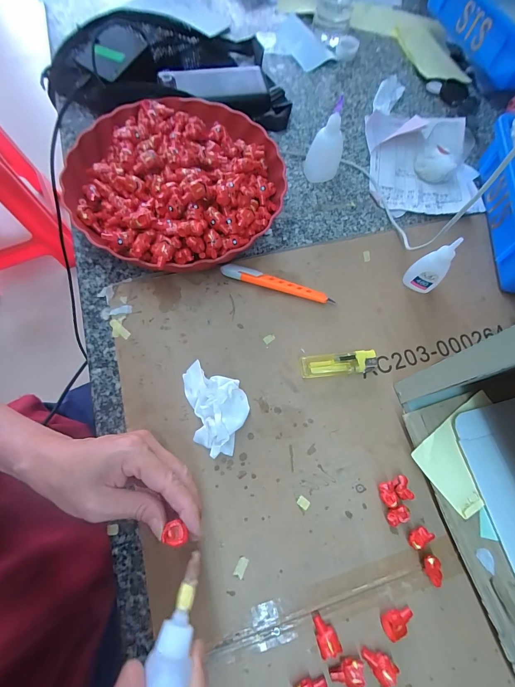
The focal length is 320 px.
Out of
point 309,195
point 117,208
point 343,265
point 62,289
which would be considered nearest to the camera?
point 117,208

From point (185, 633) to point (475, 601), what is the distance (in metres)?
0.25

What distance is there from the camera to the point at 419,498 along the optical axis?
0.29 m

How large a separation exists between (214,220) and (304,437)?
23.3cm

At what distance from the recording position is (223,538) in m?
0.28

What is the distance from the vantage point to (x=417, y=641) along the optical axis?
0.847 ft

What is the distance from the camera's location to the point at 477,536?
274 millimetres

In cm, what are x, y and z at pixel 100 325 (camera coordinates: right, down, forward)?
(-16.9, -2.0, 34.3)

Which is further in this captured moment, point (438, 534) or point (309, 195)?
point (309, 195)

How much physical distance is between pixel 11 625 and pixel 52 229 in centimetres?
109.0

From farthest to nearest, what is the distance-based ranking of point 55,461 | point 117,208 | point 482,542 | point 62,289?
point 62,289, point 117,208, point 482,542, point 55,461

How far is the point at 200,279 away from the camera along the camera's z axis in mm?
361

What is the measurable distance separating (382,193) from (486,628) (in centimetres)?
47.0

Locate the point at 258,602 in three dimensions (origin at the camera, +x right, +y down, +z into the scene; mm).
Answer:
(1, 211, 259)

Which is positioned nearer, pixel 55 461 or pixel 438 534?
pixel 55 461

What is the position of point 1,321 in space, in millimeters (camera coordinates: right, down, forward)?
(-912, -79, 1131)

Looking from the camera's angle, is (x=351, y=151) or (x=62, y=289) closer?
(x=351, y=151)

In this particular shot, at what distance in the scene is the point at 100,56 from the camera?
0.43m

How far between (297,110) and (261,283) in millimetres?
317

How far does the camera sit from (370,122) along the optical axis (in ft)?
1.56

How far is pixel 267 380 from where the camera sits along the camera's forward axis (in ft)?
1.07

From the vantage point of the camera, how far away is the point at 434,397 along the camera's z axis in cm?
31.5

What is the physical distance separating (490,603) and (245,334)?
310 mm
